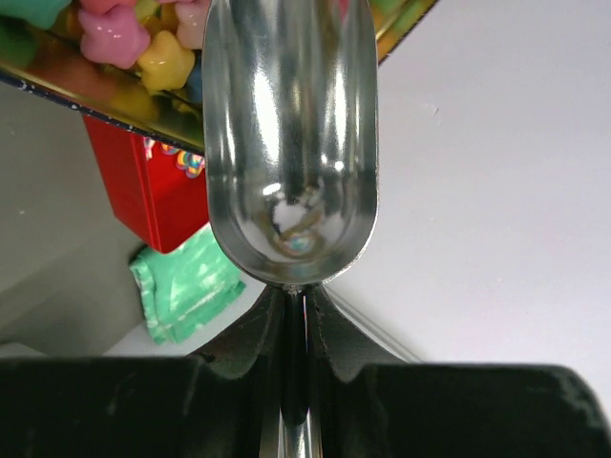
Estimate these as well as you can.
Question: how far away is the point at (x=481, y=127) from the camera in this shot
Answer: Approximately 425 mm

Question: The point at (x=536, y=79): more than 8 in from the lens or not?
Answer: Yes

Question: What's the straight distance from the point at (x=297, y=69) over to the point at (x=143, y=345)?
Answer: Approximately 615 mm

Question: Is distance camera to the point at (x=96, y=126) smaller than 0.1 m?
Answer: No

